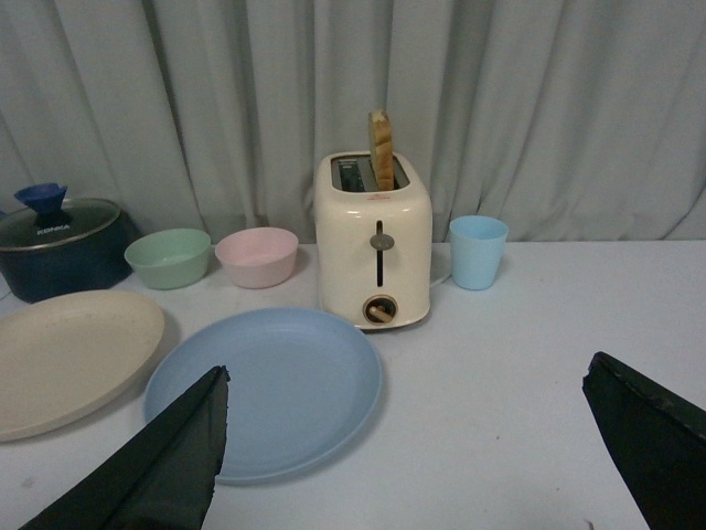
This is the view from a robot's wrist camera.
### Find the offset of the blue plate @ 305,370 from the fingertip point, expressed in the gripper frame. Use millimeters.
61 mm to the left / 258 mm down / 277 mm forward

